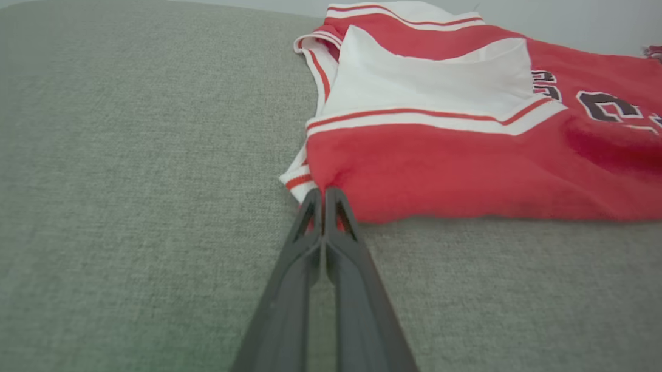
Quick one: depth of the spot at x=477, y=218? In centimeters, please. 13.7 cm
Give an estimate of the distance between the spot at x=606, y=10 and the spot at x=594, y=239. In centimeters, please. 59.2 cm
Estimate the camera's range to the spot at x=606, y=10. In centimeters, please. 48.5 cm
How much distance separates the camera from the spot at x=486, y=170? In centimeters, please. 13.6 cm
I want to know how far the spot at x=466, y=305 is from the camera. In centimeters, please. 11.2 cm
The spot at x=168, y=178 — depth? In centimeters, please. 12.5 cm
